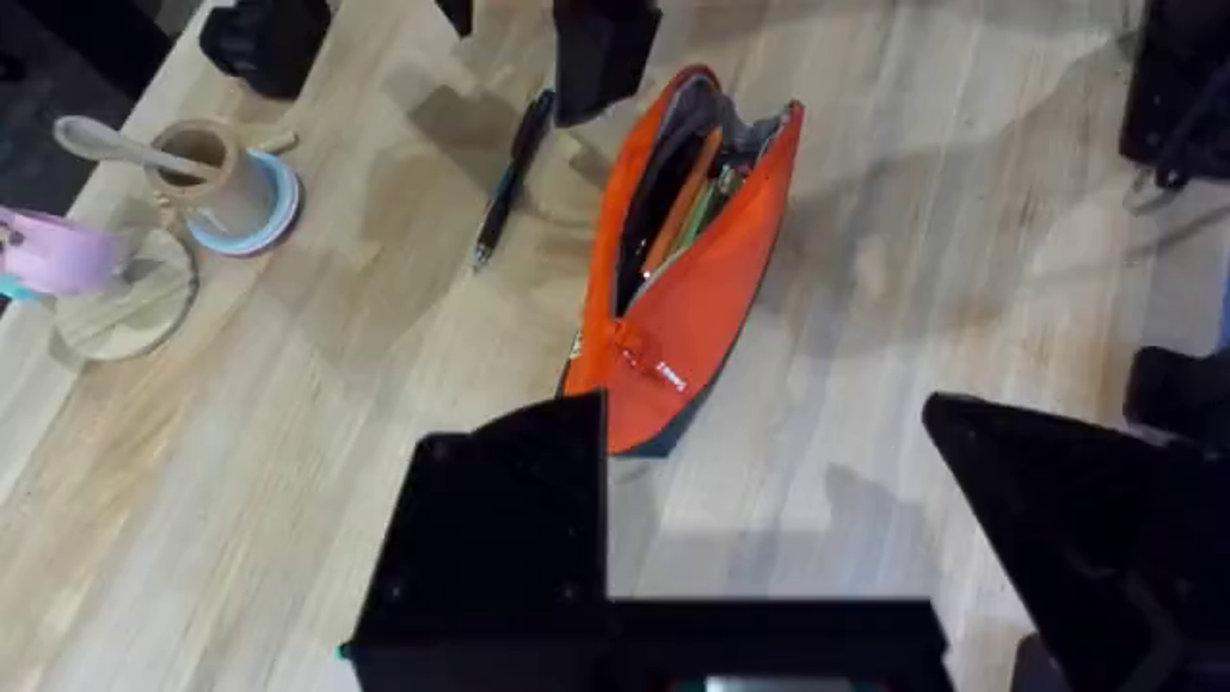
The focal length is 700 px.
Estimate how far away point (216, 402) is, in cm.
46.4
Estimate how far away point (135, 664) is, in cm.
41.5
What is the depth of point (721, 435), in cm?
41.6
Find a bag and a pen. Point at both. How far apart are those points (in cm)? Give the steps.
Bag: pixel (667, 308), depth ≈ 35.5 cm
Pen: pixel (531, 131), depth ≈ 49.4 cm
Difference in the image plane ≈ 15.8 cm
Depth difference = 49.4 - 35.5 = 13.9 cm
Total distance = √(difference in the image plane² + depth difference²) = √(15.8² + 13.9²) = 21.0 cm
